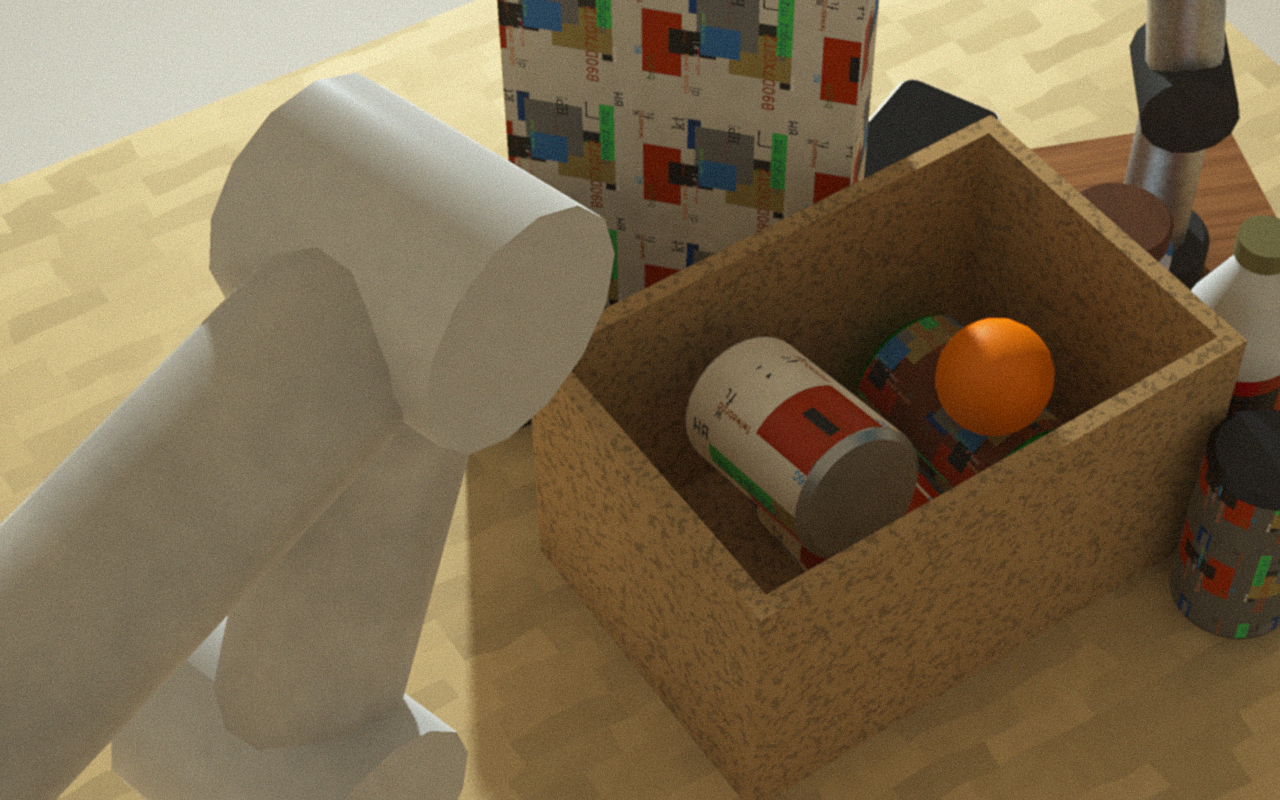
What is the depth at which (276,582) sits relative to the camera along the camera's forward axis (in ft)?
2.995

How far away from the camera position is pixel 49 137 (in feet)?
9.068

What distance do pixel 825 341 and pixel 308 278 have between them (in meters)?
0.534

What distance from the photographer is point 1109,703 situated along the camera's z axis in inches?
48.71

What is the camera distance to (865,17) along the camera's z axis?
1.189 m

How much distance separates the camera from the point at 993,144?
1.273 m

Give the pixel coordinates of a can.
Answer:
[800,445]

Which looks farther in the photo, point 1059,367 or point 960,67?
point 960,67

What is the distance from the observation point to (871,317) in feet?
4.351

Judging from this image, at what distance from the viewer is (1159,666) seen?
4.107 feet

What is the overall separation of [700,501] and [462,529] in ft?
0.442

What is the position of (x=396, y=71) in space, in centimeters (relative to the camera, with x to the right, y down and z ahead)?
(-16.2, -21.8, 156.1)

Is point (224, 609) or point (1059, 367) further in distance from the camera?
point (1059, 367)

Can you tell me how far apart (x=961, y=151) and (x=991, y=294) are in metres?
0.110

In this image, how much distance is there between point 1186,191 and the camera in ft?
4.465

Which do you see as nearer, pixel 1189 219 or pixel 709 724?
pixel 709 724

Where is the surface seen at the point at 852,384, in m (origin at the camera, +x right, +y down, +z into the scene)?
(0.123, -0.009, 1.363)

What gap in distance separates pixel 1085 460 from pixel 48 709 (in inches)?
22.49
